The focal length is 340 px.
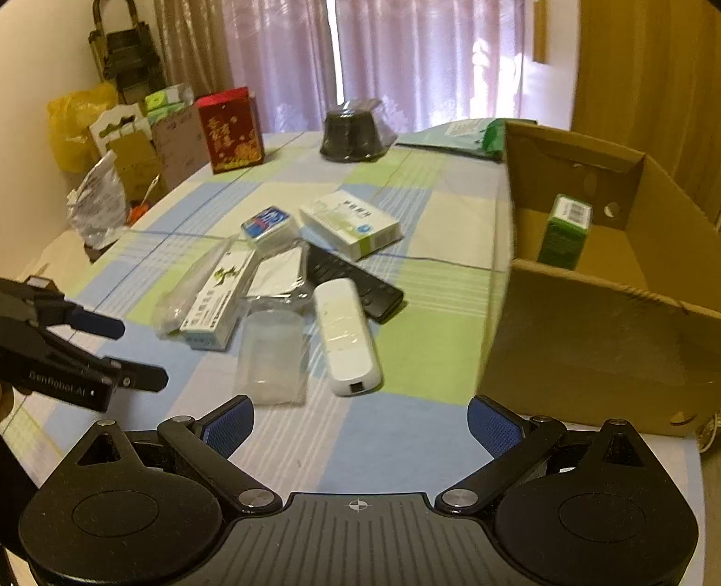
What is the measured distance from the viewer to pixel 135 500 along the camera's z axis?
0.045 metres

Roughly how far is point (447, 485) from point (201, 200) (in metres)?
0.566

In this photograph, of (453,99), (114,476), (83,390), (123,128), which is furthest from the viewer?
(453,99)

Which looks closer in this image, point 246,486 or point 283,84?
point 246,486

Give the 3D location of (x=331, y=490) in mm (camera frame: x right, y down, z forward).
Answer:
(-18, 127, 199)

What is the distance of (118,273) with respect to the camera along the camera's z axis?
1.366 feet

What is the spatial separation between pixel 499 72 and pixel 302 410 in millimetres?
1492

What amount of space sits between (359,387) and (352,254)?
0.551 feet

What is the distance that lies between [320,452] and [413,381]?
89mm

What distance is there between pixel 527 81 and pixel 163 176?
1474 millimetres

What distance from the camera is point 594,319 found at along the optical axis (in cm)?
15.4

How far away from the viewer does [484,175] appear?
53.6 cm

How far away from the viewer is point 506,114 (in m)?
1.257

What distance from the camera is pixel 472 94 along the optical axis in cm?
126.8

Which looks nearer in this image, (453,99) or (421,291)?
(421,291)

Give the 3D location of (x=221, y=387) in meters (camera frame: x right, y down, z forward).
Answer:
(-0.116, 0.077, 0.266)

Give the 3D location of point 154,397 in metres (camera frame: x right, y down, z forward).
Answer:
(-0.182, 0.090, 0.259)

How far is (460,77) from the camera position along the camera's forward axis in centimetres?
124.1

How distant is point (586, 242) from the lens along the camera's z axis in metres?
0.384

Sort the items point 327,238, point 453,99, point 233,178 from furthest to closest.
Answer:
1. point 453,99
2. point 233,178
3. point 327,238

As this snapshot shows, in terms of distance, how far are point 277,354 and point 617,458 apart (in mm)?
249

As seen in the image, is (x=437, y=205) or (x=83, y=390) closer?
(x=83, y=390)

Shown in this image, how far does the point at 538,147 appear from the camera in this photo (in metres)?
0.381
